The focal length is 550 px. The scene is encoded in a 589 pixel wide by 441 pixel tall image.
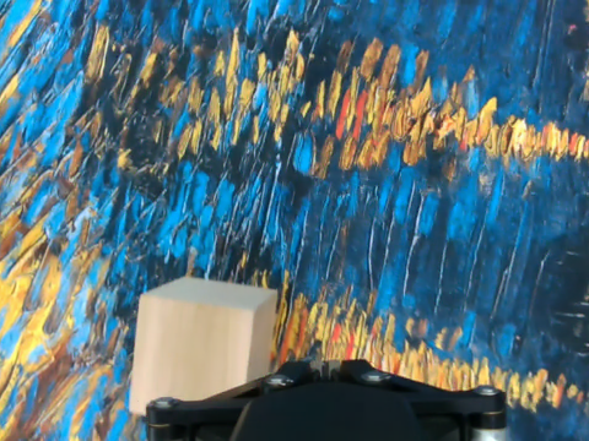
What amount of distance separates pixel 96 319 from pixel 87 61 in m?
0.157

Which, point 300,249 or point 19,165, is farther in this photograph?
point 19,165

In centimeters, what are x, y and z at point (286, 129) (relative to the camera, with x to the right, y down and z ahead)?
(-0.5, -5.3, 32.6)

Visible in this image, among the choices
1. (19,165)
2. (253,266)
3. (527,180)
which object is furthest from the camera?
(19,165)

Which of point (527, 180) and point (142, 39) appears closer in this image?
point (527, 180)

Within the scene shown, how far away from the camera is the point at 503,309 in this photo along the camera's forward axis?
0.309 m

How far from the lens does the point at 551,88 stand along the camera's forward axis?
29.8 centimetres

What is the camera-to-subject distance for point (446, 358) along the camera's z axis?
1.035 feet

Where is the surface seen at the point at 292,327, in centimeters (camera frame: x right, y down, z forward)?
(-0.1, 6.4, 33.0)

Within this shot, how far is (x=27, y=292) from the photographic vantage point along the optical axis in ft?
1.184

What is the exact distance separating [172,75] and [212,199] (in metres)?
0.077

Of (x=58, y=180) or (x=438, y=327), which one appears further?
(x=58, y=180)

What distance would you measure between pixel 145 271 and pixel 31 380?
10.5 cm

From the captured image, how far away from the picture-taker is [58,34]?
34.7cm

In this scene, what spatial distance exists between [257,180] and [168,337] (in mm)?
104

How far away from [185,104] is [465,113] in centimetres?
16.3

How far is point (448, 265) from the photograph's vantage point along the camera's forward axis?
1.027 feet

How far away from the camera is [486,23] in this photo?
0.302 metres

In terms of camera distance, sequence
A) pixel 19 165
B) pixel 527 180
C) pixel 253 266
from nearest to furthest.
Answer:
pixel 527 180 → pixel 253 266 → pixel 19 165

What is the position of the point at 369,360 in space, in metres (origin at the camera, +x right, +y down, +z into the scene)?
(0.044, 0.082, 0.318)

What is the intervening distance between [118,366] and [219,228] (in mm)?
109

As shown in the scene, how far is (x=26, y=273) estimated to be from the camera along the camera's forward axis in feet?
1.182

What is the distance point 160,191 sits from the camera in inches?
13.41
